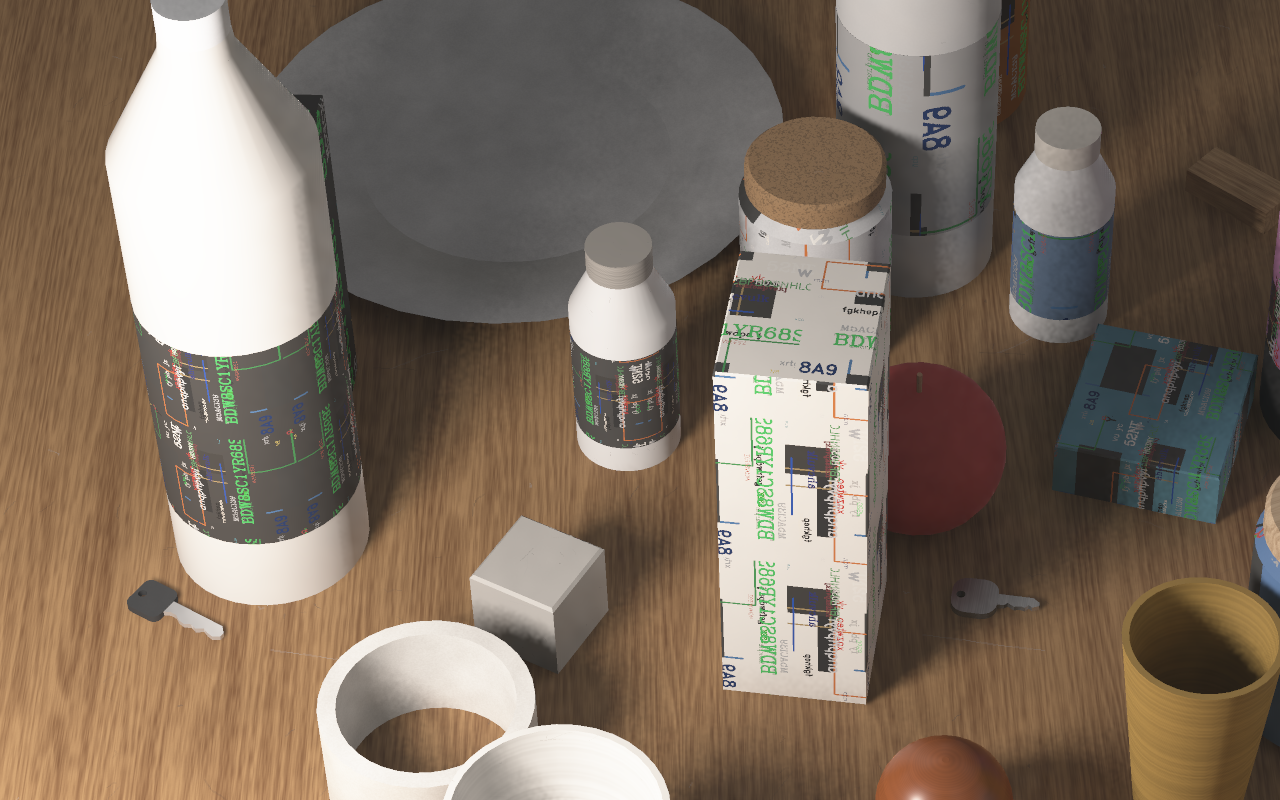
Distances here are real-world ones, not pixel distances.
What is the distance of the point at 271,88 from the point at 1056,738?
0.43 meters

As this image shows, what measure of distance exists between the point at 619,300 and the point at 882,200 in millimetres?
138

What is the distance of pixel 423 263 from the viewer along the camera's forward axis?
1.80m

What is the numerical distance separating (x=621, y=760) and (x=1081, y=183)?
0.38m

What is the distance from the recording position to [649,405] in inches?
66.00

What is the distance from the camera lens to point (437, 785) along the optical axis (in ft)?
4.96

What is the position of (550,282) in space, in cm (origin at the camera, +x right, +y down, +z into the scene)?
(-4.3, -5.7, 177.9)

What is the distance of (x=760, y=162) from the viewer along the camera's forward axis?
66.35 inches

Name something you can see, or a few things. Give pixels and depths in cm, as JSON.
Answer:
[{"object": "box", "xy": [1155, 423], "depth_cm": 167.0}, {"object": "cup", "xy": [1201, 658], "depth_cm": 153.3}]

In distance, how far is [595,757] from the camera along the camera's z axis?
4.909 feet

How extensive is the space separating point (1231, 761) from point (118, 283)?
0.62 metres

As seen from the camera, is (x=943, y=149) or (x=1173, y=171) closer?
(x=943, y=149)

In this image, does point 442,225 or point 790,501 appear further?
point 442,225

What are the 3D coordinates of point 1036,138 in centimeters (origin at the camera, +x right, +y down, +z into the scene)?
(18.1, -12.0, 168.9)

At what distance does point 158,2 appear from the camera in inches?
57.58

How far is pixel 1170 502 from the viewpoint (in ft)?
5.46

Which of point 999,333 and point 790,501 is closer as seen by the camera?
point 790,501

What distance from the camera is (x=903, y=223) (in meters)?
1.75
